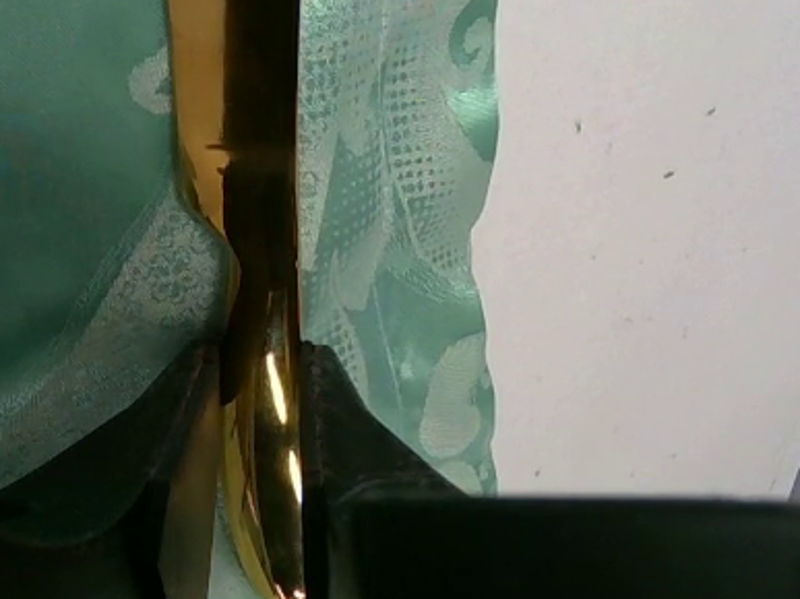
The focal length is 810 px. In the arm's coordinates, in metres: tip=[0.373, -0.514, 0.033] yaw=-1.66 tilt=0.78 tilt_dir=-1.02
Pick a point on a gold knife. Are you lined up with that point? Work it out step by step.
Gold knife: pixel (271, 451)
Going straight down, the gripper lands at: (261, 361)
Gap right in the picture ~ -0.002 m
Gap up in the picture ~ -0.016 m
Picture right, in the arm's axes = (cos(yaw), sin(yaw)) = (cos(-1.66), sin(-1.66)) = (-0.089, -0.996)
Picture up, in the arm's axes = (-sin(yaw), cos(yaw)) = (0.996, -0.089)
Move = gap right * picture right + gap up * picture up = -0.002 * (-0.089, -0.996) + (-0.016) * (0.996, -0.089) = (-0.016, 0.003) m
Target = tip + move = (0.373, -0.514) + (-0.016, 0.003) = (0.357, -0.511) m
Distance to move = sqrt((-0.016)**2 + 0.003**2) = 0.016 m
Lined up (within 0.02 m)? 0.016 < 0.02, so yes
